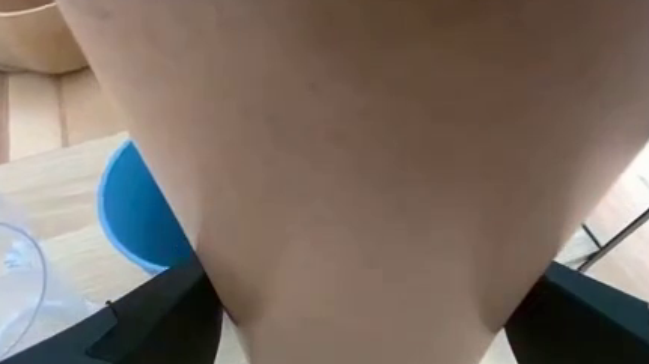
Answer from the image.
If the gripper and the blue cup at [137, 218] were listed in the camera's left-to-right order, would the blue cup at [137, 218] come first? yes
If the image gets a direction arrow showing which way the blue cup at [137, 218] must move to reach the gripper, does it point left or right? right
